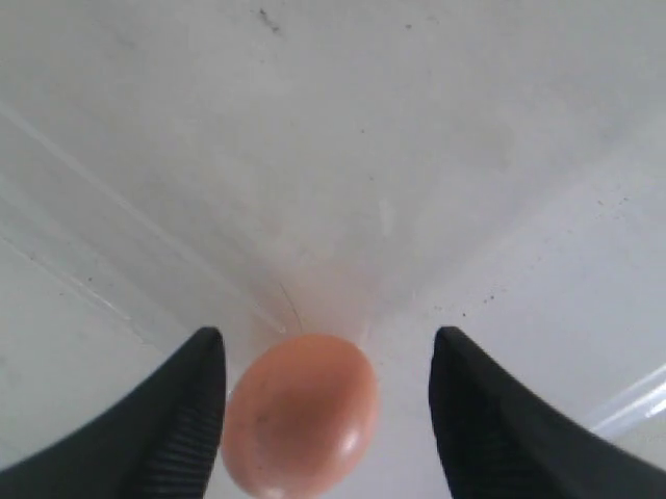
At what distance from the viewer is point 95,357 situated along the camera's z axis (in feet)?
0.604

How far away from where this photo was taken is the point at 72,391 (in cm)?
19.2

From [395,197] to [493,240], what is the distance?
0.032 metres

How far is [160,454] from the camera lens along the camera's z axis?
7.4cm

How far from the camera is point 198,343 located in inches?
4.23

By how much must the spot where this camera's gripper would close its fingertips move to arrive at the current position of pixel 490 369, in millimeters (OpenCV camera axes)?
(31, -5, -22)

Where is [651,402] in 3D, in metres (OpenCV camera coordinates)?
(0.106, 0.057, 0.170)

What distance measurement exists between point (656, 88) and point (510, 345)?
0.280 feet

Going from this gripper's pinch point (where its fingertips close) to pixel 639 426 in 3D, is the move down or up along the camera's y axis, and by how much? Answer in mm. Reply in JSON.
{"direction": "down", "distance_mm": 34}

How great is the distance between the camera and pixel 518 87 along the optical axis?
0.136 metres

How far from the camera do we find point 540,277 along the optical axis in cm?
15.7

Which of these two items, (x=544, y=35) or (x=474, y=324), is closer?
(x=544, y=35)

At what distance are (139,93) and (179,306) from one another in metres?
0.070

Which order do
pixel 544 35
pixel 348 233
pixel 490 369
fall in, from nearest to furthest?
1. pixel 490 369
2. pixel 544 35
3. pixel 348 233

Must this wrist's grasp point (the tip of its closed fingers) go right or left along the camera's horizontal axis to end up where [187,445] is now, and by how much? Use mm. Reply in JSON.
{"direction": "left", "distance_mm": 24}

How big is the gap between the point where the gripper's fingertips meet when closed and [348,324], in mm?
50

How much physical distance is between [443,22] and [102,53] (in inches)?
3.60

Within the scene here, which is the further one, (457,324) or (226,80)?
(457,324)

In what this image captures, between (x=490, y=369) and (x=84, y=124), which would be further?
(x=84, y=124)

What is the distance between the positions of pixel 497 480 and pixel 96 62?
0.454 feet

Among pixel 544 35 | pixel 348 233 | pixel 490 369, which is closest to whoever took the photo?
pixel 490 369

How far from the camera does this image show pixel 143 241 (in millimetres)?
164

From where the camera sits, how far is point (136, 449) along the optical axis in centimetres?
7.1

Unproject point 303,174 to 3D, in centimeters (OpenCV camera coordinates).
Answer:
(-0.8, -1.6, 15.0)

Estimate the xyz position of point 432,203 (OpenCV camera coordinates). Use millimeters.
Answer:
(30, -8, 151)

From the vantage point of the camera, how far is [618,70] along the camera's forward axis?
0.132 meters

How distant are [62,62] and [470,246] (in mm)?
128
